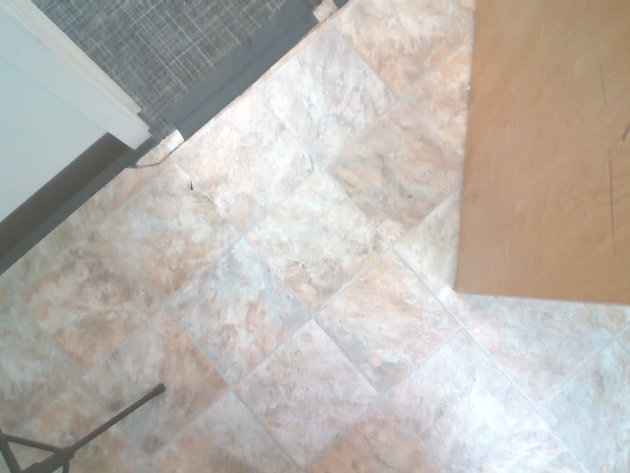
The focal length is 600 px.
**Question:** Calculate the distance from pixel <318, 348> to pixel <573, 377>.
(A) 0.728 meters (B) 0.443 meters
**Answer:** (B)

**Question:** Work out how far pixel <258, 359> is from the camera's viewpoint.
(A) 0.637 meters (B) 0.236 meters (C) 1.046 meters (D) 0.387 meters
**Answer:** (C)

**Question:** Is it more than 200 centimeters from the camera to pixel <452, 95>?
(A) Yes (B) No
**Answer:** (B)

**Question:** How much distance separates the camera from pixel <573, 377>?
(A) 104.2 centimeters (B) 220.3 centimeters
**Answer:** (A)

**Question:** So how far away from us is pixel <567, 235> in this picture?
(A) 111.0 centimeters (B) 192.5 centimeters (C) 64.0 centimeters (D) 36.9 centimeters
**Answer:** (C)

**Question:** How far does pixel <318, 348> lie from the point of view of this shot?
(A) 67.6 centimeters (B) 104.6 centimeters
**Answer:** (B)

